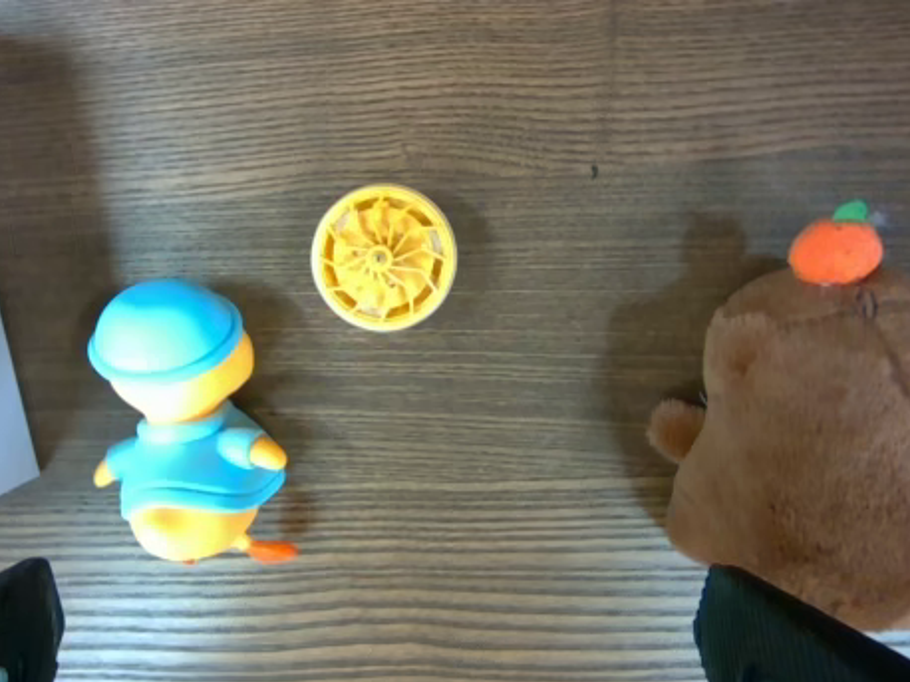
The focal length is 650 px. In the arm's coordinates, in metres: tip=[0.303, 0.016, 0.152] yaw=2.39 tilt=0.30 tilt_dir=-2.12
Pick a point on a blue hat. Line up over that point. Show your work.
Blue hat: pixel (171, 327)
Spot straight below the gripper: (411, 386)
Error right in the picture ≈ -0.080 m
Error up in the picture ≈ 0.027 m
Picture right, in the arm's axes = (cos(yaw), sin(yaw)) = (cos(2.39), sin(2.39)) = (-0.731, 0.683)
Picture up, in the arm's axes = (-sin(yaw), cos(yaw)) = (-0.683, -0.731)
Move = error right * picture right + error up * picture up = -0.080 * (-0.731, 0.683) + 0.027 * (-0.683, -0.731) = (0.040, -0.074) m
New position = tip + move = (0.303, 0.016) + (0.040, -0.074) = (0.343, -0.058) m
Length of the move = sqrt(0.040^2 + (-0.074)^2) = 0.084 m
Lined up before the move (within 0.02 m)? 0.084 >= 0.02, so no
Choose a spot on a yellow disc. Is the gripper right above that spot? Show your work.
Yellow disc: pixel (382, 257)
Spot straight below the gripper: (411, 386)
Error right in the picture ≈ -0.010 m
Error up in the picture ≈ 0.051 m
Picture right, in the arm's axes = (cos(yaw), sin(yaw)) = (cos(2.39), sin(2.39)) = (-0.731, 0.683)
Picture up, in the arm's axes = (-sin(yaw), cos(yaw)) = (-0.683, -0.731)
Move = error right * picture right + error up * picture up = -0.010 * (-0.731, 0.683) + 0.051 * (-0.683, -0.731) = (-0.028, -0.044) m
New position = tip + move = (0.303, 0.016) + (-0.028, -0.044) = (0.275, -0.028) m
Length of the move = sqrt((-0.028)^2 + (-0.044)^2) = 0.052 m
Lined up (within 0.02 m)? 0.052 >= 0.02, so no
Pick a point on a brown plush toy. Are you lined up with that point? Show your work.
Brown plush toy: pixel (847, 490)
Spot straight below the gripper: (411, 386)
Error right in the picture ≈ 0.120 m
Error up in the picture ≈ -0.013 m
Picture right, in the arm's axes = (cos(yaw), sin(yaw)) = (cos(2.39), sin(2.39)) = (-0.731, 0.683)
Picture up, in the arm's axes = (-sin(yaw), cos(yaw)) = (-0.683, -0.731)
Move = error right * picture right + error up * picture up = 0.120 * (-0.731, 0.683) + (-0.013) * (-0.683, -0.731) = (-0.079, 0.091) m
New position = tip + move = (0.303, 0.016) + (-0.079, 0.091) = (0.224, 0.107) m
Length of the move = sqrt((-0.079)^2 + 0.091^2) = 0.121 m
Lined up (within 0.02 m)? 0.121 >= 0.02, so no
